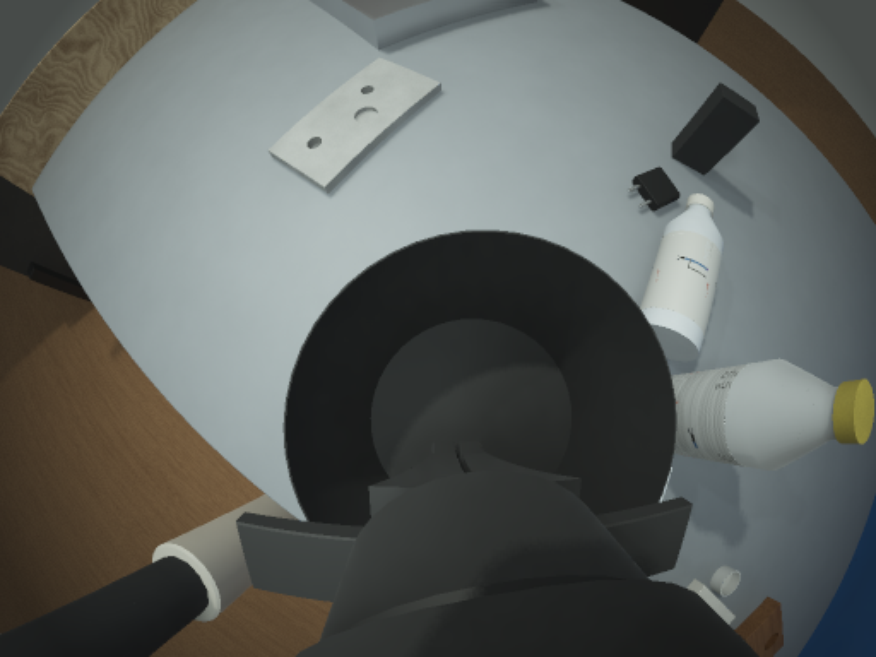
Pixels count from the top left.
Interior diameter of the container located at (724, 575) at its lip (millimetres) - 28 mm
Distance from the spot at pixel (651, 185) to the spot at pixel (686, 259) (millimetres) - 107 mm
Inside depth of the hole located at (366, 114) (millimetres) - 6 mm
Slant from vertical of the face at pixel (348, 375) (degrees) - 14°
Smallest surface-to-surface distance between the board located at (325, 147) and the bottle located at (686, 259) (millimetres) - 272 mm
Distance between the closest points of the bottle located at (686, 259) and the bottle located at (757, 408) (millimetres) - 13 mm
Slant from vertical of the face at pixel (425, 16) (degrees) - 0°
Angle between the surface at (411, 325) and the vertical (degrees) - 17°
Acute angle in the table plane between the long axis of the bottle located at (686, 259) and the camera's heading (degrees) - 32°
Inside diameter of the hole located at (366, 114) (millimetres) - 25 mm
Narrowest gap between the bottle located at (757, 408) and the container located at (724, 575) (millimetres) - 175 mm
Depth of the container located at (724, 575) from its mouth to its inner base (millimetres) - 14 mm
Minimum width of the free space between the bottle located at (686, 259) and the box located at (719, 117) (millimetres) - 76 mm
